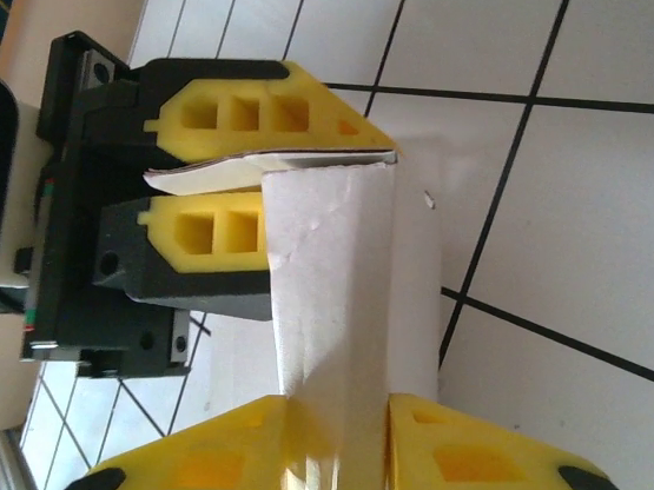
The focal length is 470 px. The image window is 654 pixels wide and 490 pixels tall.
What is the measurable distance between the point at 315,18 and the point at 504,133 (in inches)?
7.20

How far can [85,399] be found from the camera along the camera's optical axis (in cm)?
49.5

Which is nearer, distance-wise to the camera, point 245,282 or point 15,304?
point 245,282

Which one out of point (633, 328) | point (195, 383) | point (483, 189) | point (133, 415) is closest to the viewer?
point (633, 328)

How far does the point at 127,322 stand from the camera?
0.438ft

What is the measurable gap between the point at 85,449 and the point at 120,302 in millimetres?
441

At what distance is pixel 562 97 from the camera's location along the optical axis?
210 mm

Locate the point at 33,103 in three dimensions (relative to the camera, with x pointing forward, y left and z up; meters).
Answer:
(0.590, 0.375, 0.181)

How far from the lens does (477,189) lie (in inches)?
9.11

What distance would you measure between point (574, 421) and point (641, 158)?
0.359 feet

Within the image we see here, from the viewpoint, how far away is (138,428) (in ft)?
1.35

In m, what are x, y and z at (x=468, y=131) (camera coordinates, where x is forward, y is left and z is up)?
(0.240, -0.073, 0.059)

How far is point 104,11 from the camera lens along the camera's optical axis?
61.4 centimetres

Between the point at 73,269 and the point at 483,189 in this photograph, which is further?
the point at 483,189

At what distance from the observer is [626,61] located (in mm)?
195

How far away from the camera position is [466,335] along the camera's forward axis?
223 mm

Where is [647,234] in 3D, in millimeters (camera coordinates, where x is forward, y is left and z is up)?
(180, -125, 4)

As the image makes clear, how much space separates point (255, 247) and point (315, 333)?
0.03 meters

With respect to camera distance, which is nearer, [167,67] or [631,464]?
[167,67]

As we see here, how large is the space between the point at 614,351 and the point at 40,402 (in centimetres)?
64.0

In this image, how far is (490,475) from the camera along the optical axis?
69mm

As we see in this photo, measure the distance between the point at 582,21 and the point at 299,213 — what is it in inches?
7.51

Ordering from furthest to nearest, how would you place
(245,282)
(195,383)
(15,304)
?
(195,383) → (15,304) → (245,282)
